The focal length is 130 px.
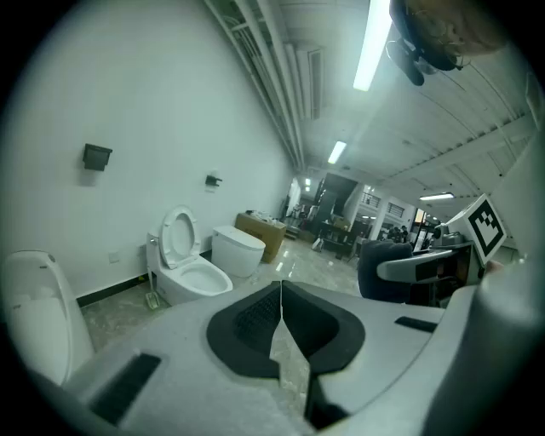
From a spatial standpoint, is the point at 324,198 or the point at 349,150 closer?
the point at 349,150

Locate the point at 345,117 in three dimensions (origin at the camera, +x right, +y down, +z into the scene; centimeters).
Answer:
(118.3, -175.1, 175.4)

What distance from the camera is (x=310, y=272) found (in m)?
2.244

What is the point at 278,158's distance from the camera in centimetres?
313.3

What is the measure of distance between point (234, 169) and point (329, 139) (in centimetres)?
230.7

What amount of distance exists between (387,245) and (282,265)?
2.238m

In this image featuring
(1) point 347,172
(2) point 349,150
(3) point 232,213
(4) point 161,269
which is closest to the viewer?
(4) point 161,269

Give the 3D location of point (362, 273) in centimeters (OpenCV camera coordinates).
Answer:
(11.2, 7.3, 14.4)

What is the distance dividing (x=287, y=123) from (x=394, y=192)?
4.098m

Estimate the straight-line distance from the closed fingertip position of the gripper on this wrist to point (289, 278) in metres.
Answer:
1.961

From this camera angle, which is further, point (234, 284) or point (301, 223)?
point (301, 223)

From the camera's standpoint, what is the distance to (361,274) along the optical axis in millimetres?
145

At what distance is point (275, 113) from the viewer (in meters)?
1.986

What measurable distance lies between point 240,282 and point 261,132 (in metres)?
2.355

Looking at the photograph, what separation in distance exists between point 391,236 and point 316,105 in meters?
4.348

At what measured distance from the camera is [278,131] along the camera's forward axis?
95.69 inches

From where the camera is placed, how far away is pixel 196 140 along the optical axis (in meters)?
1.018

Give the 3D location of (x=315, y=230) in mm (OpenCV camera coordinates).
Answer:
(1364, 433, 4487)

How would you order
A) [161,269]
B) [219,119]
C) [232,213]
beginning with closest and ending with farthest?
[161,269], [219,119], [232,213]

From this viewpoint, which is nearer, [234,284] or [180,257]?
[180,257]

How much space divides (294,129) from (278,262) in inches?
103.88

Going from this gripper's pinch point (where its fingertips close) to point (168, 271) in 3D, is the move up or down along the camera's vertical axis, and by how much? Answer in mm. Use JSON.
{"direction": "down", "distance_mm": 319}

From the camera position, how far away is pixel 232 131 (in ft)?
4.653

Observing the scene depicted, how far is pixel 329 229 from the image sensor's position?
4.135 meters

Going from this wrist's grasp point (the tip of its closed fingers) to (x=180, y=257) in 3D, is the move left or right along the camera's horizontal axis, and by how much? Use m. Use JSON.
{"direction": "left", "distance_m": 0.776}

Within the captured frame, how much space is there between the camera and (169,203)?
98.4 cm

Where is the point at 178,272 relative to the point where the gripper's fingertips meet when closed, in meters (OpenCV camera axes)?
(-0.705, 0.327, 0.630)
